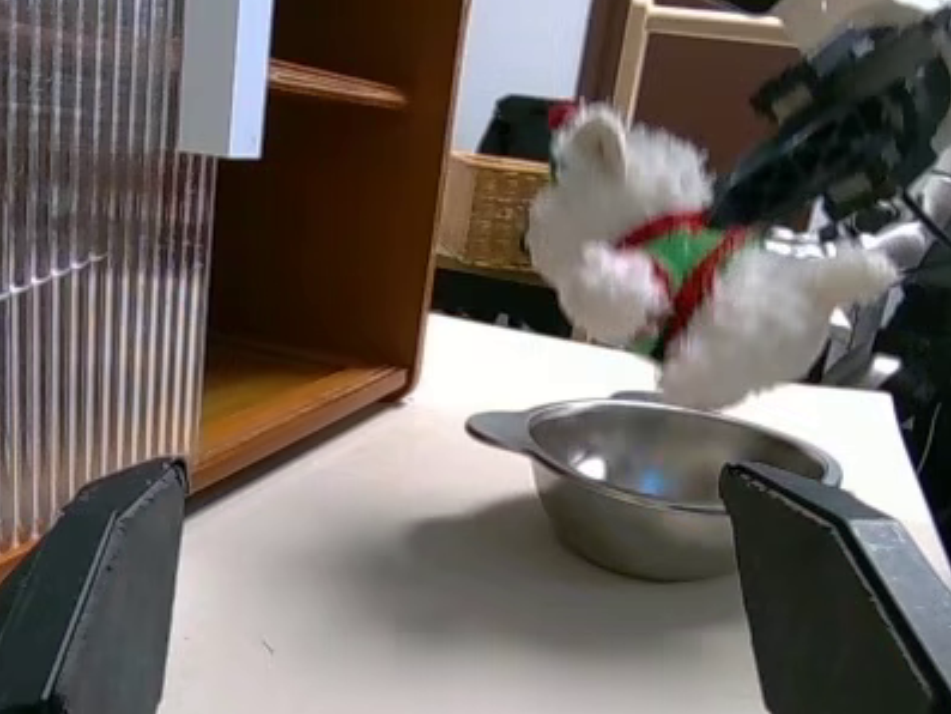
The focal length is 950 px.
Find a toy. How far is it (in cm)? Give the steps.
Location: (727, 307)
Edge pixels: (541, 193), (821, 352)
Span in the image = sqrt((821 - 541)^2 + (352 - 193)^2) = 322 px
True span ≈ 12.1 cm
Distance = focal length * true span / span in the image = 950 * 12.1 / 322 = 35.7 cm
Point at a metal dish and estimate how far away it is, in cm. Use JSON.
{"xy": [626, 466], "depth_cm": 41.0}
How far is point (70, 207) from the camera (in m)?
0.262
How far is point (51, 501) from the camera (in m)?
0.285
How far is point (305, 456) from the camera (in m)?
0.451
